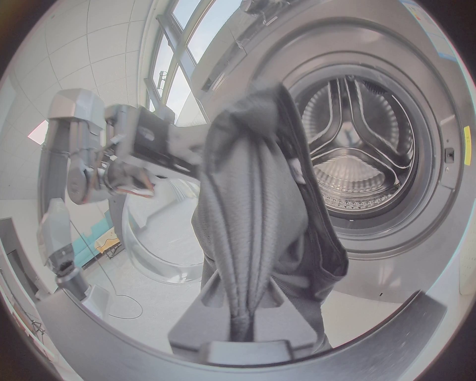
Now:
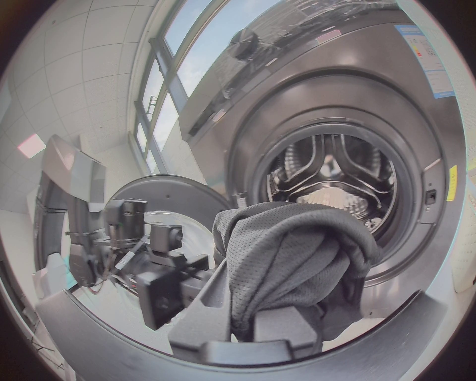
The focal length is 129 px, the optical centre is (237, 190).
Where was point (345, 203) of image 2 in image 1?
[361, 174]
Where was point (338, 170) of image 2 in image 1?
[357, 139]
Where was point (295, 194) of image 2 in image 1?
[310, 161]
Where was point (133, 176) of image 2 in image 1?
hidden
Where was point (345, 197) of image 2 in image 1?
[362, 167]
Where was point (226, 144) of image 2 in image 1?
[240, 94]
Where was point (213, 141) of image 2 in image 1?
[227, 93]
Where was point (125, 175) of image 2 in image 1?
hidden
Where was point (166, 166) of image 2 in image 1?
hidden
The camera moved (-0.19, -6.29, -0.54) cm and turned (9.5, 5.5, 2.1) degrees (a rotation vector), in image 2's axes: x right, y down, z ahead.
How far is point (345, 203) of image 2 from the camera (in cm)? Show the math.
Same point in image 1: (361, 174)
Lens distortion: too large to triangulate
Depth by eye ≈ 41.3 cm
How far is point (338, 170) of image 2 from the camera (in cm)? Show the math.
Same point in image 1: (357, 139)
Lens distortion: too large to triangulate
Depth by eye ≈ 38.2 cm
